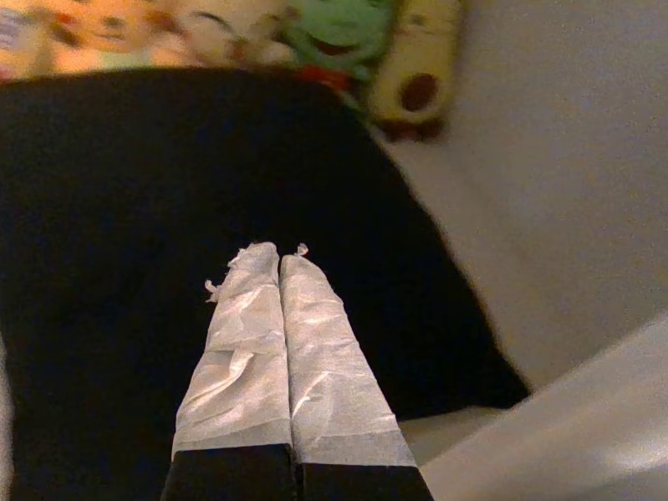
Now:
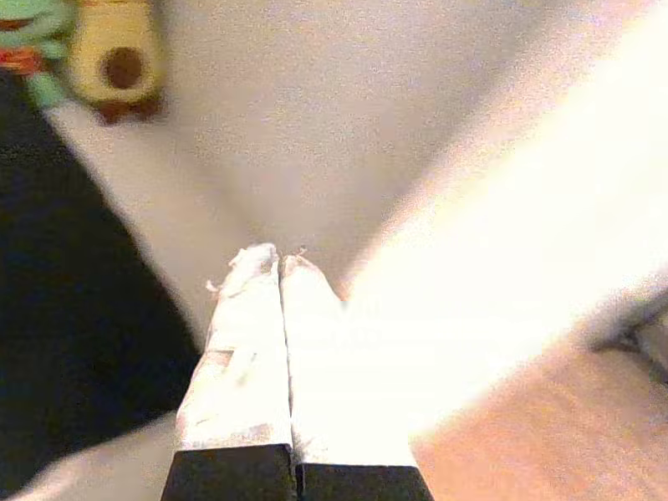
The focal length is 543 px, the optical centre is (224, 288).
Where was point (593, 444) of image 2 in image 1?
out of view
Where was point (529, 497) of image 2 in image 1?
out of view
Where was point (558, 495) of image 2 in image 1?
out of view
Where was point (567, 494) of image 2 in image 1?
out of view
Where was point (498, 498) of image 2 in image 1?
out of view
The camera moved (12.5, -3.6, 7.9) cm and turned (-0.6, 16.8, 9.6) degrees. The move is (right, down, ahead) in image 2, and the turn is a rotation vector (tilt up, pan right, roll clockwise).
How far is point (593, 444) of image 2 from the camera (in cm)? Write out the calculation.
Same point in image 1: out of view, so can't triangulate
Depth by eye ~ 138.6 cm
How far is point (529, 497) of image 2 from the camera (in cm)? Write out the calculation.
Same point in image 1: out of view, so can't triangulate
Depth by eye ~ 123.8 cm
